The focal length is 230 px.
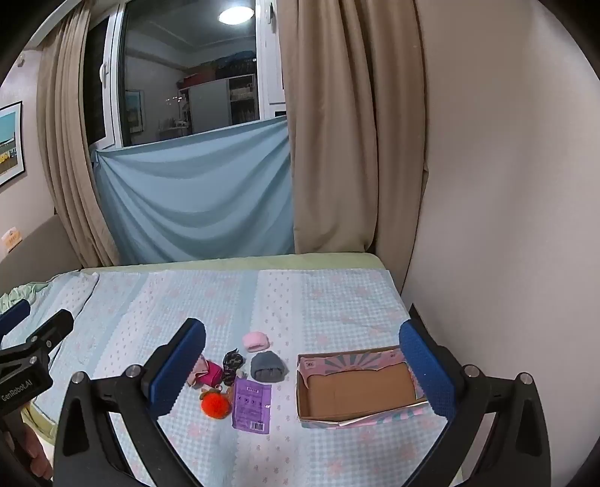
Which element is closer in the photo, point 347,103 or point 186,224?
point 347,103

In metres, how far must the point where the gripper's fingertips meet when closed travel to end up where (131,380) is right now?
0.096

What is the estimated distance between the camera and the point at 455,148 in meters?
0.560

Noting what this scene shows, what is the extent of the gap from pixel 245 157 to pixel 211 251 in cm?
56.5

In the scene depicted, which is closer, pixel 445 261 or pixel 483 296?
pixel 483 296

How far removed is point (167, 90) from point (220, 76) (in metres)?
0.314

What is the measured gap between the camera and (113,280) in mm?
908

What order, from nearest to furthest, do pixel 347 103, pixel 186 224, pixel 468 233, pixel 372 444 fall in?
1. pixel 372 444
2. pixel 468 233
3. pixel 347 103
4. pixel 186 224

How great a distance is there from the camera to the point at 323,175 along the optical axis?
34.09 inches

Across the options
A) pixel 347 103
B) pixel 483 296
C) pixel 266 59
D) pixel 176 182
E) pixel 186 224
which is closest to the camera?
pixel 483 296

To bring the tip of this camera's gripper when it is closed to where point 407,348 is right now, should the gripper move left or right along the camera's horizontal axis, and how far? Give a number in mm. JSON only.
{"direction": "right", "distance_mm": 52}

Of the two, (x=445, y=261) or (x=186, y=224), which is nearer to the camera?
(x=445, y=261)

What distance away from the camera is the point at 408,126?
68.6cm

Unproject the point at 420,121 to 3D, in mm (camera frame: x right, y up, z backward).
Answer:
(456, 502, -666)

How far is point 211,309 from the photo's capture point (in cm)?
77.6

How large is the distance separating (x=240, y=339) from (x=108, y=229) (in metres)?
1.114

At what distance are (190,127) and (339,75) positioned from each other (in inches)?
30.60

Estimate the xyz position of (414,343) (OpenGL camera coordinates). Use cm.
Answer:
(5.3, -4.1, -9.1)

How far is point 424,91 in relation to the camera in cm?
63.3

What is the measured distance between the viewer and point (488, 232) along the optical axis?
1.563ft

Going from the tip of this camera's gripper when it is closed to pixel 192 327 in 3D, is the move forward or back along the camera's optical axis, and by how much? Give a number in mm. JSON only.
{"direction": "back", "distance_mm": 35}

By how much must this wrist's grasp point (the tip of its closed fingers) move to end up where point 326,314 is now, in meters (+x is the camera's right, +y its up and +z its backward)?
(0.087, -0.159, -0.613)

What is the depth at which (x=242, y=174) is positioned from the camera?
40.73 inches

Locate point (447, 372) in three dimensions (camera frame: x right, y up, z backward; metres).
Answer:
(0.054, -0.043, -0.062)

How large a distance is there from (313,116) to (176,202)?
2.681 ft

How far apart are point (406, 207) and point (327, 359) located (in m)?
0.686

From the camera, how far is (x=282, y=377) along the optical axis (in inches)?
21.99
